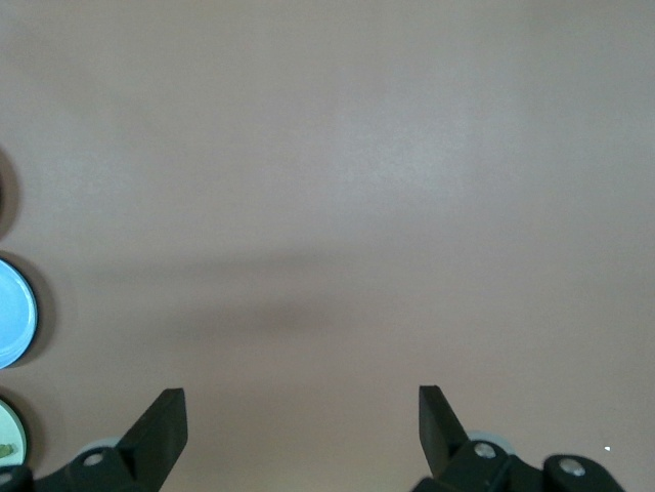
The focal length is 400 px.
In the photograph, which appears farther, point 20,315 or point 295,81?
point 20,315

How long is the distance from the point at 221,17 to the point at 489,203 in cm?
49.0

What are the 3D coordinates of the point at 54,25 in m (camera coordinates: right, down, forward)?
(-0.415, -0.335, 0.593)

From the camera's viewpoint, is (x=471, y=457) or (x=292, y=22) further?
(x=292, y=22)

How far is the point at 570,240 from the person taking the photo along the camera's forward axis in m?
0.608

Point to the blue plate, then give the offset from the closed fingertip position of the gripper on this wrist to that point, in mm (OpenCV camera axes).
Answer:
(12,313), offset (-503, 46, 471)

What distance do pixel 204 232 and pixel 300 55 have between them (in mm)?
306

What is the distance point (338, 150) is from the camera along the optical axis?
60.4 cm

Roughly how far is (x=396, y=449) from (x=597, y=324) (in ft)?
1.252

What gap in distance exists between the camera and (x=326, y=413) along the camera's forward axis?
2.148ft

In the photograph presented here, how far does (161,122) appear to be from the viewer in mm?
607

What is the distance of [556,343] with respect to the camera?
62.9 cm

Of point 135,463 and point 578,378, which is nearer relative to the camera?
point 135,463

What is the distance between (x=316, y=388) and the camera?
0.650 m

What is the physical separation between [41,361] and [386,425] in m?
0.589

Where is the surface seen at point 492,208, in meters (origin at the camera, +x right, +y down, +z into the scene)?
(0.250, -0.060, 0.607)

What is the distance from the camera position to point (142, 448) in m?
0.115

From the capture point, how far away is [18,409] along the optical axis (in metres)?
0.671
